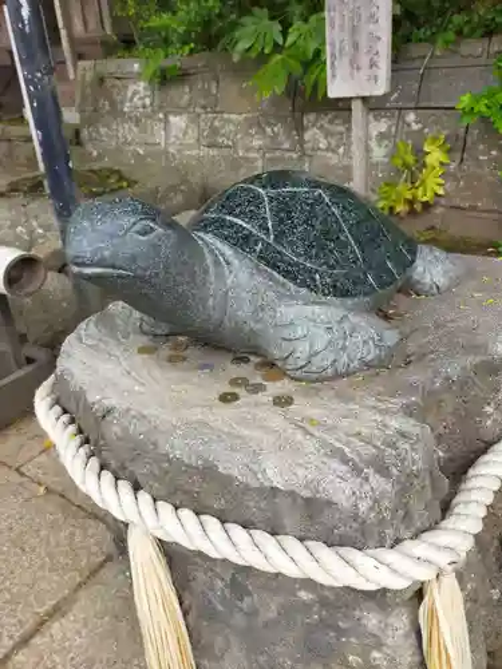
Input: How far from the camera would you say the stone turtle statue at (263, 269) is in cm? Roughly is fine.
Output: 104
